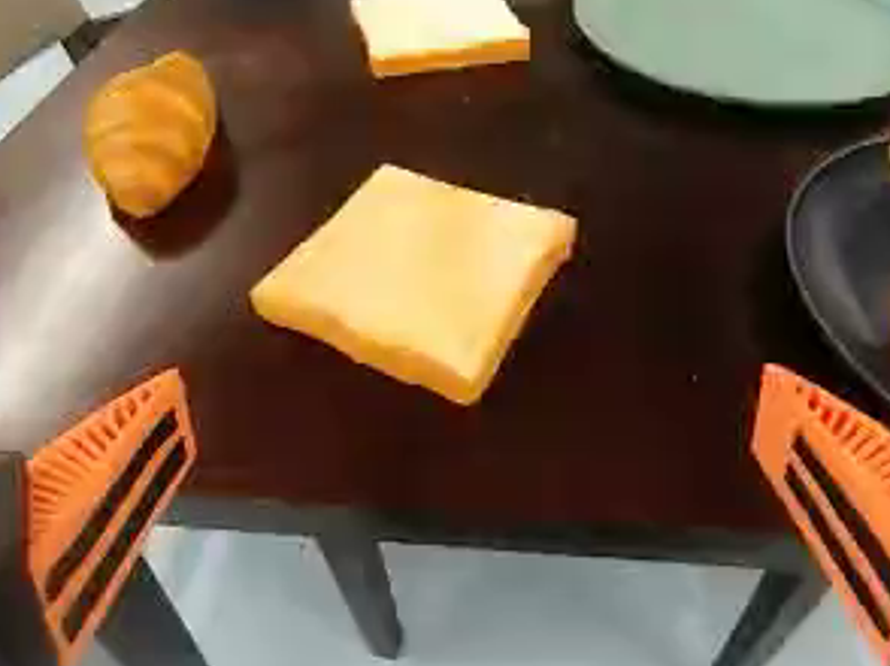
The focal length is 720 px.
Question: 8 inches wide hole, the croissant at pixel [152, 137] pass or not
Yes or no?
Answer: yes

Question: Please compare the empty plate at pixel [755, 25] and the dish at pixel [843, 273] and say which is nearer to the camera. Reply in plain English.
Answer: The dish, I think.

